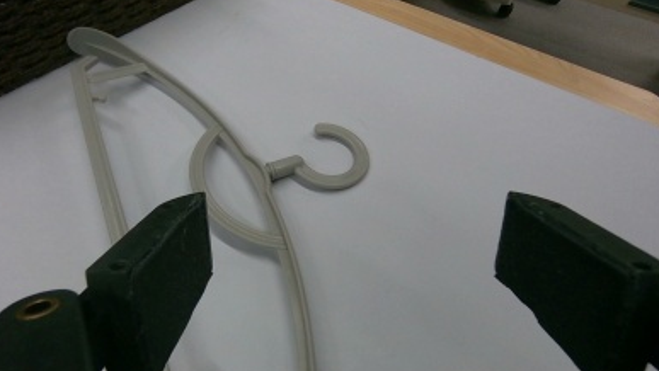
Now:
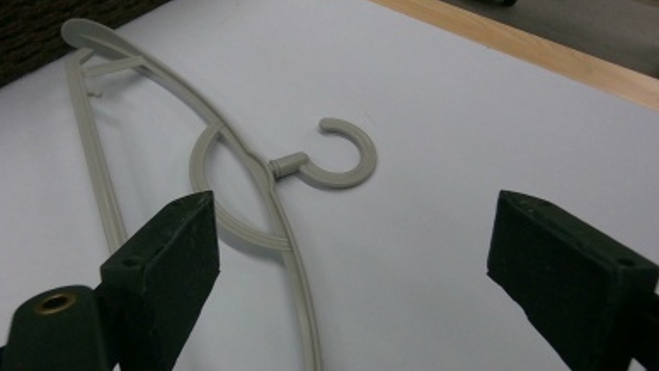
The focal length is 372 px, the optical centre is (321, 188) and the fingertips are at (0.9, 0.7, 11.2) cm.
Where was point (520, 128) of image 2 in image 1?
[510, 135]
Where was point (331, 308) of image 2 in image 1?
[324, 304]
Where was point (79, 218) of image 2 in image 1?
[82, 216]
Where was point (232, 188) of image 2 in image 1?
[230, 188]
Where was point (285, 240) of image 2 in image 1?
[280, 239]
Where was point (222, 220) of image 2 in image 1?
[220, 219]
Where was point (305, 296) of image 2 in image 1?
[298, 291]
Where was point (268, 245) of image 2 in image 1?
[264, 243]
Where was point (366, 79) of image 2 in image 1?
[360, 86]
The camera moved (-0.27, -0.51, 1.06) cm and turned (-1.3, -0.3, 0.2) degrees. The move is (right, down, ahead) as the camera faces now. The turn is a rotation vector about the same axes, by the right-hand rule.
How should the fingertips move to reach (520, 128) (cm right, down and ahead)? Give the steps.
In image 1: (510, 135)
Lens distortion: small
With the camera's turn undone = (510, 135) rotated by (1.3, 0.3, -0.2) degrees = (513, 126)
Disparity in x = 513 − 520 = -7 px, too small to triangulate
Depth by eye ≈ 30.6 cm
Right of the camera = (x − centre x) × depth ÷ focal length = (520 − 321) × 30.6 ÷ 372 = 16.4 cm
Down from the camera = (y − centre y) × depth ÷ focal length = (128 − 188) × 30.6 ÷ 372 = -4.9 cm
Offset = (right, down, depth) − fingertips = (16.4, -4.9, 30.6) − (0.9, 0.7, 11.2) = (15.5, -5.6, 19.4) cm
Between the fingers? no
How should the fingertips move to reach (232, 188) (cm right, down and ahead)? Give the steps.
In image 1: (230, 188)
Lens distortion: small
With the camera's turn undone = (230, 188) rotated by (1.3, 0.3, -0.2) degrees = (232, 180)
Disparity in y = 180 − 188 = -8 px, too small to triangulate
Depth by eye ≈ 25.4 cm
Right of the camera = (x − centre x) × depth ÷ focal length = (232 − 321) × 25.4 ÷ 372 = -6.1 cm
Down from the camera = (y − centre y) × depth ÷ focal length = (188 − 188) × 25.4 ÷ 372 = 0.0 cm
Offset = (right, down, depth) − fingertips = (-6.1, 0.0, 25.4) − (0.9, 0.7, 11.2) = (-7.0, -0.7, 14.2) cm
Between the fingers? no
